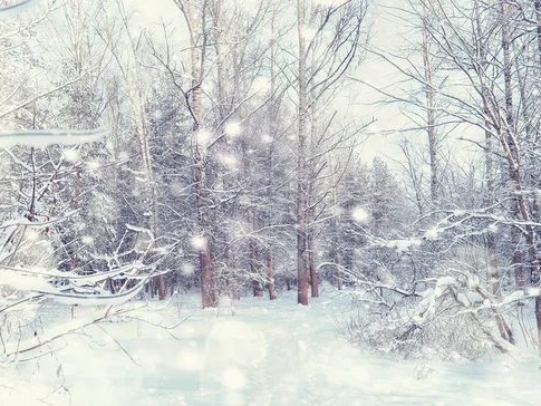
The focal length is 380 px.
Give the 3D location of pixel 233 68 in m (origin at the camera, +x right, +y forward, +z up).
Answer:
(-1.43, 14.72, 5.17)

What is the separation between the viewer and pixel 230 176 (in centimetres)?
1582

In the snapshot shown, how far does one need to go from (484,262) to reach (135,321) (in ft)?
26.3

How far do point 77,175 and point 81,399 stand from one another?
12515 millimetres

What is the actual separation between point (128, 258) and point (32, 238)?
1319cm

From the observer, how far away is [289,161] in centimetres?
2077

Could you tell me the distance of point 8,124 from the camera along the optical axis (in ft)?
29.0

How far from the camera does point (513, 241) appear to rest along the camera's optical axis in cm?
839

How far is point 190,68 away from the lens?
36.3 feet

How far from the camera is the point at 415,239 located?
5.39 m

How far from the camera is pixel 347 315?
9.59m

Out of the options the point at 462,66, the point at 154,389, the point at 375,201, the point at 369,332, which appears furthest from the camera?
the point at 375,201

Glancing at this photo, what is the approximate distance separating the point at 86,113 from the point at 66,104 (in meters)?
2.06

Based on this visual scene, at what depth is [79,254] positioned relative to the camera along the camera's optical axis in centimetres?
1566

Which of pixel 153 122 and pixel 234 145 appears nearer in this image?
pixel 234 145

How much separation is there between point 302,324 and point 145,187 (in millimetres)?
10405

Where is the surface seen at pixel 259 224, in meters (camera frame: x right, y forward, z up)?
(-0.63, 21.00, -1.19)

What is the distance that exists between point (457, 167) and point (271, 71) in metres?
7.09

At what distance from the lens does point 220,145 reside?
15.1m

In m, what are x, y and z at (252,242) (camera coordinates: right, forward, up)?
(-0.83, 17.37, -1.79)

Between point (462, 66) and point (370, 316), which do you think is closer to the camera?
point (462, 66)

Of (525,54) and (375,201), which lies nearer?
(525,54)

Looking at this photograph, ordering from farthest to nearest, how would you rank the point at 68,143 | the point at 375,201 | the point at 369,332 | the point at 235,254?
the point at 375,201 → the point at 235,254 → the point at 369,332 → the point at 68,143
